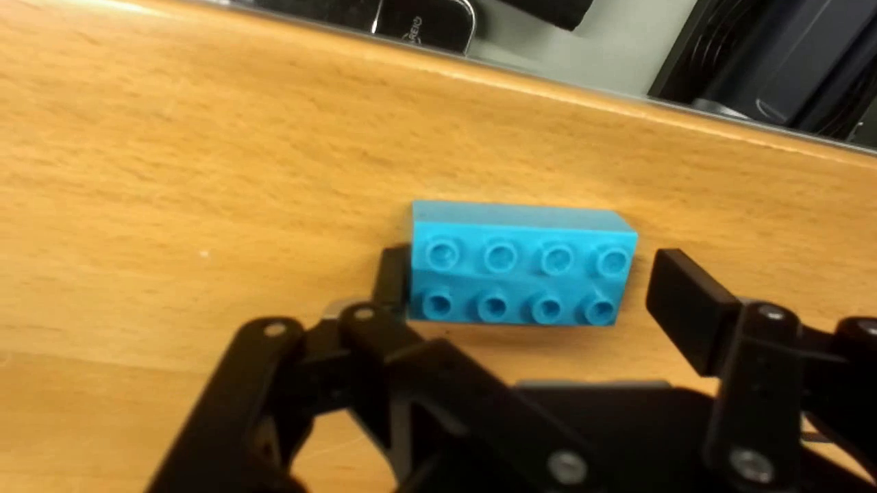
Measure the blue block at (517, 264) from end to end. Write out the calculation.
Actual size ≈ 6.7 cm
Opposite edges: (410, 260), (629, 270)
Apparent size = sqrt((629 - 410)^2 + (270 - 260)^2) = 219 px
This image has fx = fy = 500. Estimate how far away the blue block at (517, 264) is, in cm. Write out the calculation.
Distance from the camera = focal length * actual size / apparent size = 500 * 6.7 / 219 = 15.3 cm
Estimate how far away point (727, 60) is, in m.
0.28
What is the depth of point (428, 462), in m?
0.08
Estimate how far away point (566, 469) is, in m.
0.07
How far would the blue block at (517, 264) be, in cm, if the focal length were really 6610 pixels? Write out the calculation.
Distance from the camera = focal length * actual size / apparent size = 6610 * 6.7 / 219 = 202.2 cm
